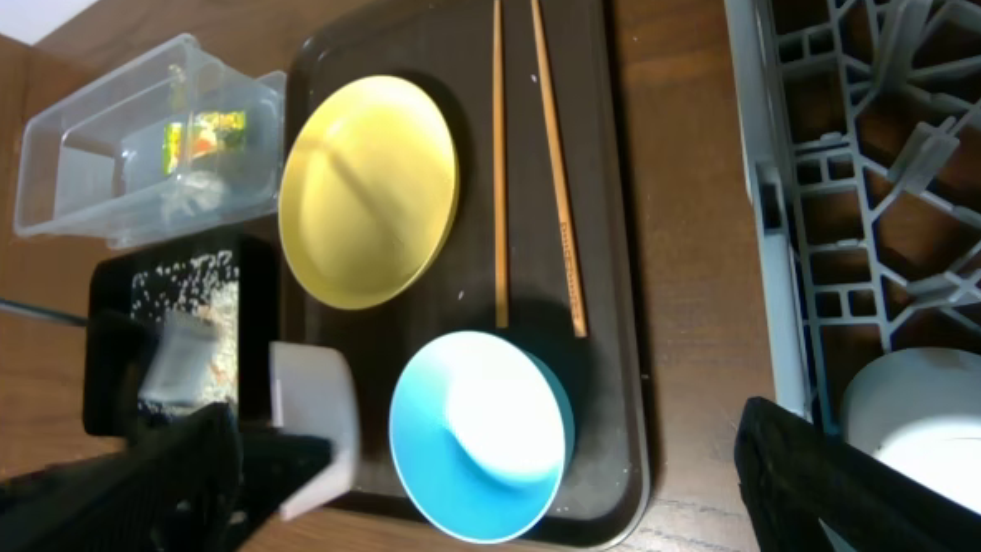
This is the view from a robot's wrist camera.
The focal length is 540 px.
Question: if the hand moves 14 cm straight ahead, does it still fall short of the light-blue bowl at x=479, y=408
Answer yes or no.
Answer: Yes

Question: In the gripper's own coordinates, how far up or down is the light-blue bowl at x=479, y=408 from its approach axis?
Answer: 17.4 cm down

